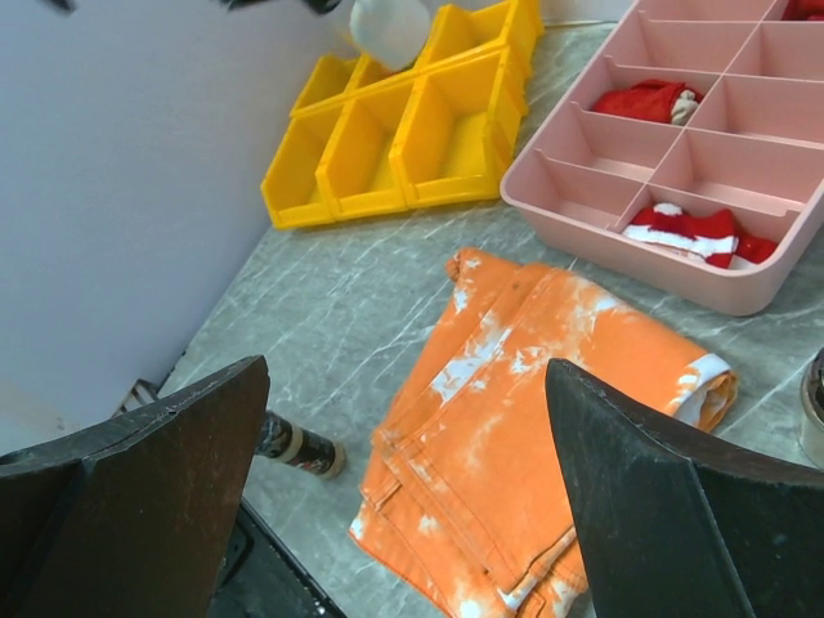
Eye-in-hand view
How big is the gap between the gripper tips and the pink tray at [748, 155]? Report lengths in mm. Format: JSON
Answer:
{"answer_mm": 386}
